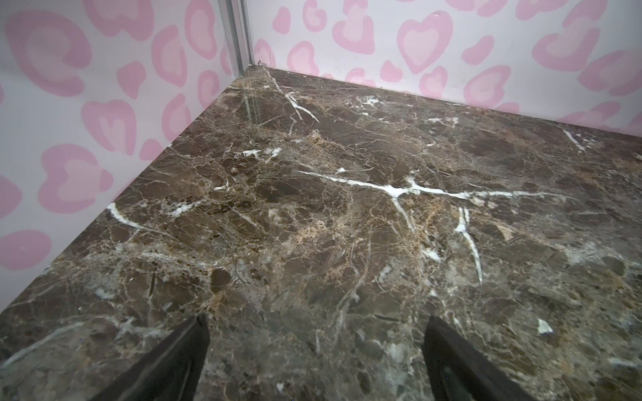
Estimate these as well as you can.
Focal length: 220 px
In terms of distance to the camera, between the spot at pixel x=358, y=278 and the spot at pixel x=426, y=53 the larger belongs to the spot at pixel x=426, y=53.
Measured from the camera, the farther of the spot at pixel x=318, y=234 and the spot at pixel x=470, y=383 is the spot at pixel x=318, y=234.
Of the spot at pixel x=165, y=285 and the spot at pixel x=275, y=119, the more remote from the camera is the spot at pixel x=275, y=119.
